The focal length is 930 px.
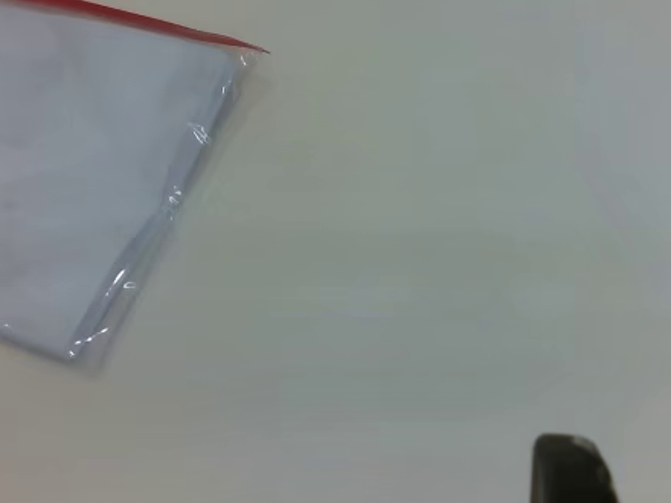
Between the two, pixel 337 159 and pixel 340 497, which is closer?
pixel 340 497

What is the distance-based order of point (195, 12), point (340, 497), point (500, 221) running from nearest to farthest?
1. point (340, 497)
2. point (500, 221)
3. point (195, 12)

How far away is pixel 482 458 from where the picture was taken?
477mm

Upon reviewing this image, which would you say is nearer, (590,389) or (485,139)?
(590,389)

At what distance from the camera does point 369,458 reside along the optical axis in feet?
1.569

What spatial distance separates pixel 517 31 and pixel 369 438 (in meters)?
0.307

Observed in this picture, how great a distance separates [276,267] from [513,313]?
5.41 inches

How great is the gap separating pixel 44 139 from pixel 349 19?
0.708 ft

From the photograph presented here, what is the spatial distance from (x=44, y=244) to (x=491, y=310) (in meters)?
0.258

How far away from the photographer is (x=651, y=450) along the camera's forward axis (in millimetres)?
478

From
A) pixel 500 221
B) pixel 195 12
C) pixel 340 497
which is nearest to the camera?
pixel 340 497

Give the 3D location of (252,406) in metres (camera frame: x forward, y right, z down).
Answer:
(0.494, -0.044, 0.082)

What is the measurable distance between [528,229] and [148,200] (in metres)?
0.227

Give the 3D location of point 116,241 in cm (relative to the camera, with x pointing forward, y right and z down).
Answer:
(54.4, -12.6, -0.6)

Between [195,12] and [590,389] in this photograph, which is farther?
[195,12]

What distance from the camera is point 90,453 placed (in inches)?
18.96

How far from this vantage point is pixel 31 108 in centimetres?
59.3

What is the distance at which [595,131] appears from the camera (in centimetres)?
58.5

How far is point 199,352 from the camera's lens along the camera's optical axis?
0.509 m

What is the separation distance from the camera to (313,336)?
0.514 m

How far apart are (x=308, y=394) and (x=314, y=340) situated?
0.031 meters

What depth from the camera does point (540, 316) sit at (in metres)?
0.519

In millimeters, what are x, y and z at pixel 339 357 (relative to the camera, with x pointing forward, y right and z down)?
(507, 2, 58)
